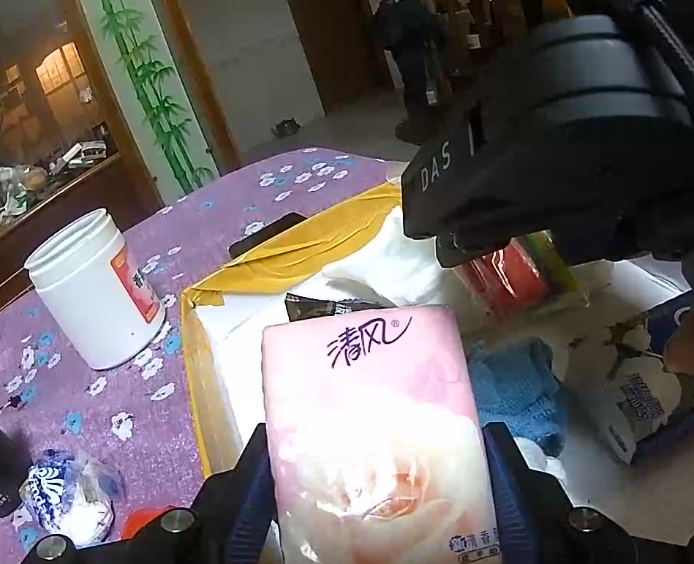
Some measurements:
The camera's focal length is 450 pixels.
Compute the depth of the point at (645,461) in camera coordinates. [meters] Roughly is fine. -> Approximately 0.13 meters.
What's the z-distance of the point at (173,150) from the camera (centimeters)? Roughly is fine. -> Approximately 127 centimeters.
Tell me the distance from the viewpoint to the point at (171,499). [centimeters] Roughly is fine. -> Approximately 20 centimeters.
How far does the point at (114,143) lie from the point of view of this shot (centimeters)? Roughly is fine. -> Approximately 107 centimeters.
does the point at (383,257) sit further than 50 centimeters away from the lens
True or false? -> False.
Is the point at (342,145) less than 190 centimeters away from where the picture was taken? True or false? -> False.
